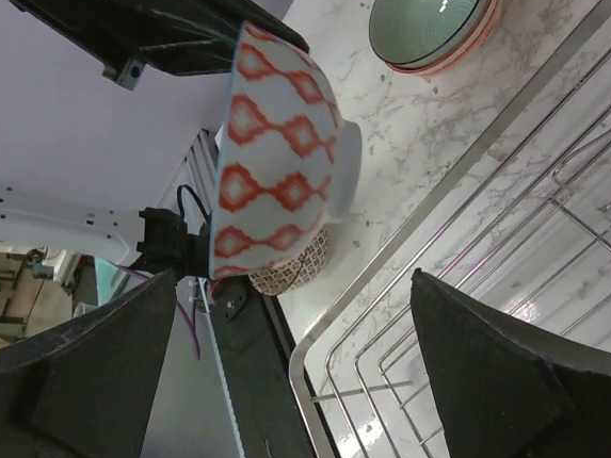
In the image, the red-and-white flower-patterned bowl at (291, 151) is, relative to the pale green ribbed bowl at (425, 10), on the left.
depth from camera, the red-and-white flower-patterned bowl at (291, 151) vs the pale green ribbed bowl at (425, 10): closer
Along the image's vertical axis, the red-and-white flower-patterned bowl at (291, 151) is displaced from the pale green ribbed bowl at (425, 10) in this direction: down.
